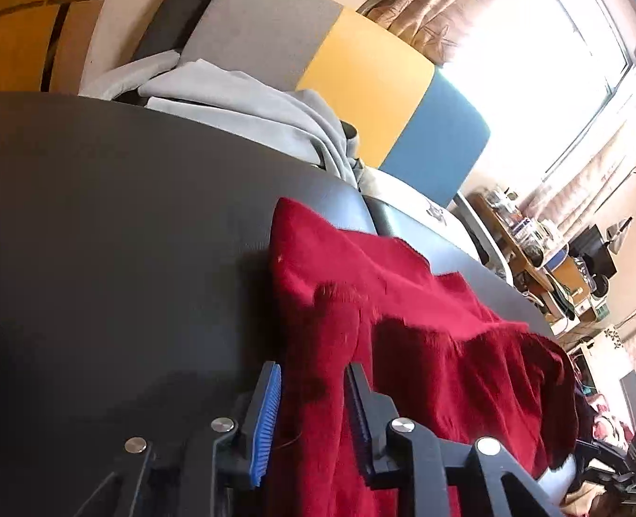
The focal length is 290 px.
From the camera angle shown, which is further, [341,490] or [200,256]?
[200,256]

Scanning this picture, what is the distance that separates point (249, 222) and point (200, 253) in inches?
2.70

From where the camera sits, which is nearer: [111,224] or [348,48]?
[111,224]

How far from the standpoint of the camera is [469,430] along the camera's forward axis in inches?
5.89

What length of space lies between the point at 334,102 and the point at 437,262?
0.64 meters

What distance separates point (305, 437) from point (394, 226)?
0.38 m

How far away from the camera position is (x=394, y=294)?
241 millimetres

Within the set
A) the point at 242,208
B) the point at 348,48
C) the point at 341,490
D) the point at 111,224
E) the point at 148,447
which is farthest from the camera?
the point at 348,48

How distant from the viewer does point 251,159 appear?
1.178 ft

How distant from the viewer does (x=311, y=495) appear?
9.4cm

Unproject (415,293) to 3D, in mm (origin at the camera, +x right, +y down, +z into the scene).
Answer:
(92, 31, 260)

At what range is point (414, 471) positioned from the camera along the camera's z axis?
0.05 m

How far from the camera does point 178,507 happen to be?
38 mm

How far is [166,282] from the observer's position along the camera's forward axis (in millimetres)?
181

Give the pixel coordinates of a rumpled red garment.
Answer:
(393,303)

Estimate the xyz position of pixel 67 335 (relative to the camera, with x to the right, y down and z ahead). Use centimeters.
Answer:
(-14.8, 4.0, 11.7)

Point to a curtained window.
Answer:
(568,67)

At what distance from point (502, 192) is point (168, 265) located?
64.47 inches

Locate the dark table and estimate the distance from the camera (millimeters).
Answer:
(106,246), 170 millimeters

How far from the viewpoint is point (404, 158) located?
3.181ft
